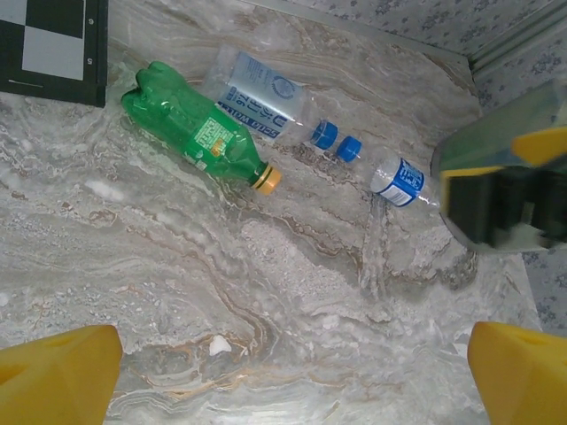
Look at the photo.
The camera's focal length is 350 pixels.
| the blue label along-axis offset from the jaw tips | 34.4 cm. |
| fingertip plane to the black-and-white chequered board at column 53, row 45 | 24.4 cm. |
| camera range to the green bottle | 31.2 cm. |
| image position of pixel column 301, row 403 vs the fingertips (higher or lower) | Lower. |
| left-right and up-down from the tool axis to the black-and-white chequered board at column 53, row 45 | Left 19.7 cm; up 7.4 cm. |
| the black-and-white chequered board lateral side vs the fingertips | Left. |
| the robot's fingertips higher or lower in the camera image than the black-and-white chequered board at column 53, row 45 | Lower. |
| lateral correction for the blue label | Right 14.0 cm. |
